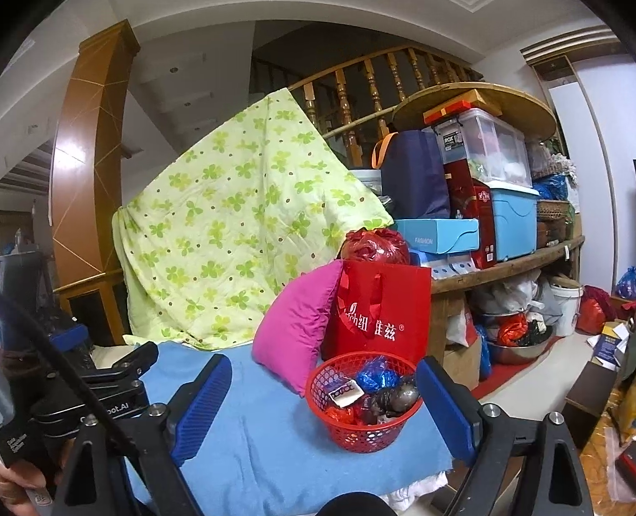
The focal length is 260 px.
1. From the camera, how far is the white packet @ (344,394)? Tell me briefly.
Maybe 45.0 cm.
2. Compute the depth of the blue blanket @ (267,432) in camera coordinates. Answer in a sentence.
That's 49.2 cm.
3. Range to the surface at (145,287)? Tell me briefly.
About 109.7 cm.
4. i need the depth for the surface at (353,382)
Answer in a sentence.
The camera is 45.9 cm from the surface at (353,382).
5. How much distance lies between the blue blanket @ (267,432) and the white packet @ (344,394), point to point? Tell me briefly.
Roughly 22.6 cm in a straight line.
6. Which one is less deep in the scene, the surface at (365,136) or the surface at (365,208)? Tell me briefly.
Going with the surface at (365,208).
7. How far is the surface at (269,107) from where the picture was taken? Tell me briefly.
Somewhere near 135.3 cm.
